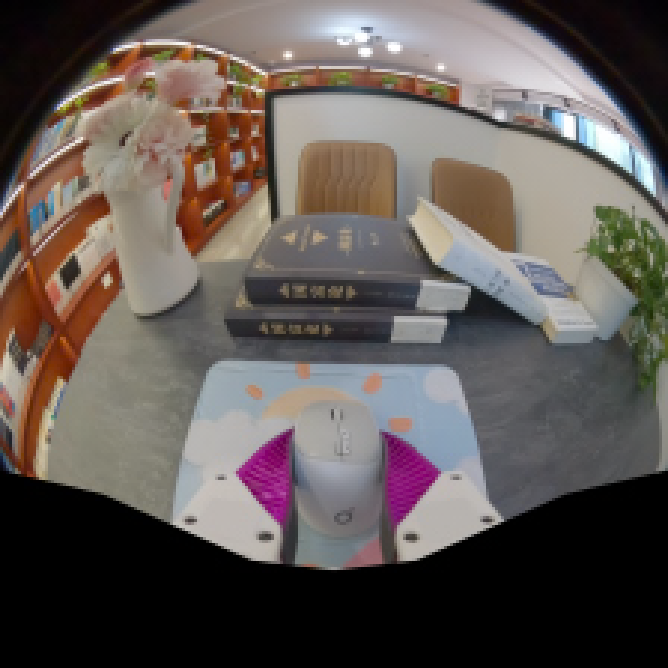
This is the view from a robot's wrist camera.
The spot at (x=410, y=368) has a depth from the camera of 9.7 in.
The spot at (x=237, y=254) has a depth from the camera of 84.2 in.
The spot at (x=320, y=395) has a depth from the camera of 8.9 in.
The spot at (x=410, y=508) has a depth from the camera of 3.0 in.
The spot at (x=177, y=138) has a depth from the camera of 6.4 in.
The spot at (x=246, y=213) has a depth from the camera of 115.0 in.
